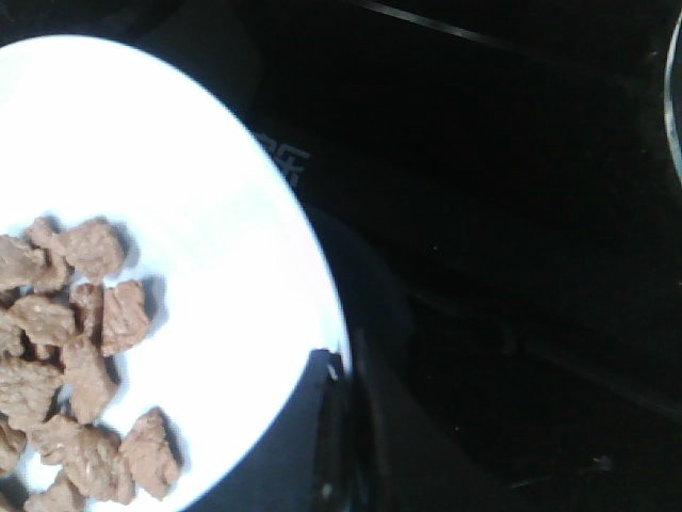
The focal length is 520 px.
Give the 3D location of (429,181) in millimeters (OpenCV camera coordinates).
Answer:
(34, -23, 193)

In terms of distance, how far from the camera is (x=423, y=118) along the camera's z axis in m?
0.197

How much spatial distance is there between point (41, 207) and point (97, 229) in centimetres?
2.3

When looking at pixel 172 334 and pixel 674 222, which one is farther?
pixel 674 222

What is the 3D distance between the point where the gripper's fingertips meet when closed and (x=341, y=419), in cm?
3.0

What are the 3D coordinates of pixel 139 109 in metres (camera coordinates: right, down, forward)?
(-0.050, -0.034, 0.132)

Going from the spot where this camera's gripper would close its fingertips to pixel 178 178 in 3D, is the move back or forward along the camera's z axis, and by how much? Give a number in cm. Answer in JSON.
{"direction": "forward", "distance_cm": 2.1}

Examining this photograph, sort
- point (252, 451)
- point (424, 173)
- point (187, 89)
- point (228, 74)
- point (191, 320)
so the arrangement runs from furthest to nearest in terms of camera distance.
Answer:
point (228, 74), point (424, 173), point (191, 320), point (187, 89), point (252, 451)

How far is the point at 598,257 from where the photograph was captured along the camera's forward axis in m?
0.178

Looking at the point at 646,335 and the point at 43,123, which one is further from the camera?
the point at 646,335

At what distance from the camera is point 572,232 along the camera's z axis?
18.1cm

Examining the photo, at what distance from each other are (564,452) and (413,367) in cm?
5.4

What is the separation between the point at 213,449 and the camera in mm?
143

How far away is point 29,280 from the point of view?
15.2 centimetres

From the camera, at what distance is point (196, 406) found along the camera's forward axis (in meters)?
0.145

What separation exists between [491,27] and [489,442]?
0.487 ft

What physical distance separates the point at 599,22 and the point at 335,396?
0.573 ft

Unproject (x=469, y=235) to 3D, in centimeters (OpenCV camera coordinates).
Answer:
(4.7, -0.3, 18.8)

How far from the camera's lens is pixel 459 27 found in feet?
0.656

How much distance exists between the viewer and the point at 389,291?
18.9cm

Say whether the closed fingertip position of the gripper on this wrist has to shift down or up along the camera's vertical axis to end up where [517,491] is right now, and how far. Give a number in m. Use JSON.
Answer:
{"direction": "down", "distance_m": 0.048}

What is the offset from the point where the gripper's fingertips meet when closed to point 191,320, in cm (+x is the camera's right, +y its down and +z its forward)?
(-4.3, -1.1, 2.8)

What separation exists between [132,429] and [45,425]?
2.5 centimetres

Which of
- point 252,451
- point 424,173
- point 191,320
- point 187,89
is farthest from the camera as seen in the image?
point 424,173

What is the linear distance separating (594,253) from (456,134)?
0.206 ft

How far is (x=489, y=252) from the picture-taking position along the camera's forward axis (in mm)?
186

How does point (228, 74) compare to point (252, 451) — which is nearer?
point (252, 451)
